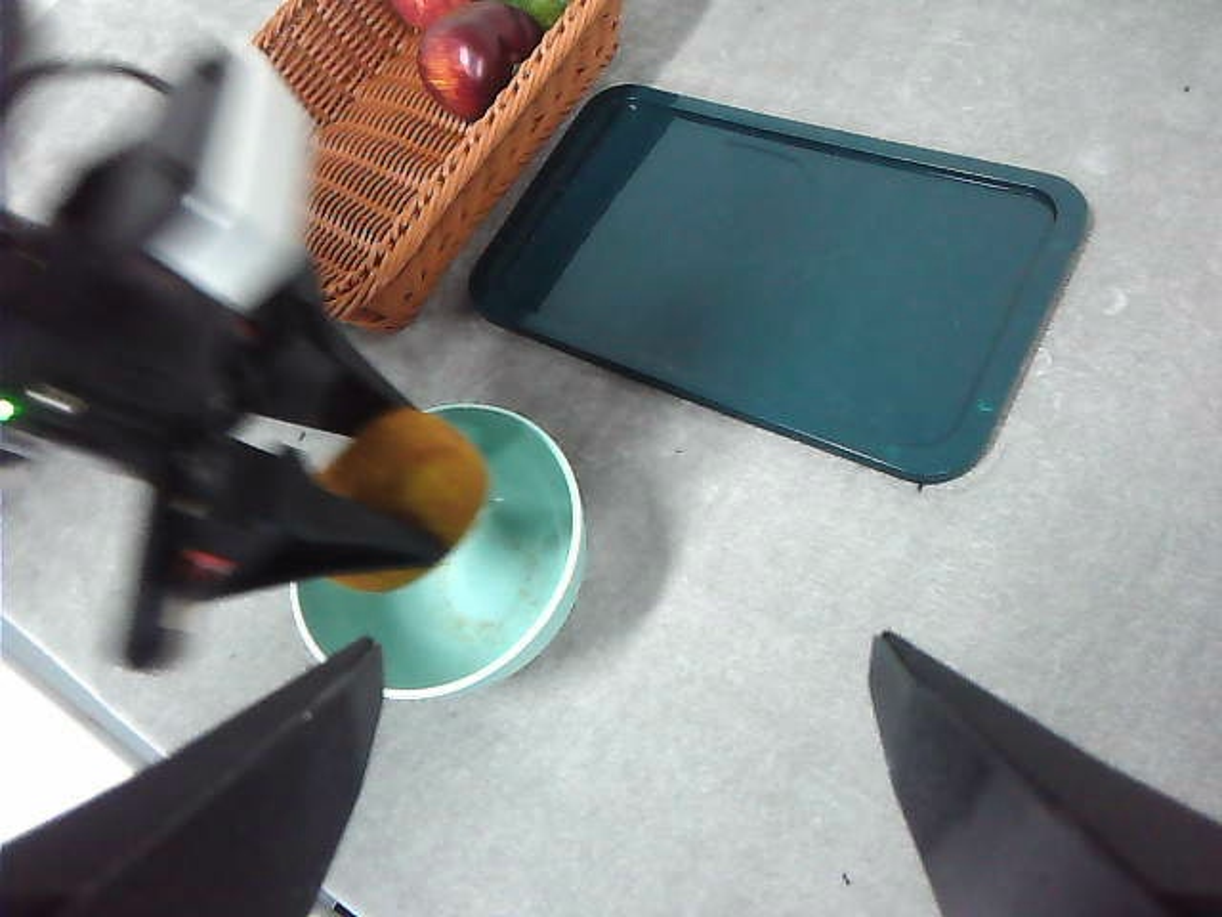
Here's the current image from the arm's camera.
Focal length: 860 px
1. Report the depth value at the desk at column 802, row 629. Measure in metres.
Maybe 0.340 metres.
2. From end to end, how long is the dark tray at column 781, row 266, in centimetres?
Estimated 26.9 centimetres.
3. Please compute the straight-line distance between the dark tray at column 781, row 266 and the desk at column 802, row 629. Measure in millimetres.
Best guess: 177 millimetres.
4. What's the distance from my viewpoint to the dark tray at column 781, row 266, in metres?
It's about 0.415 metres away.
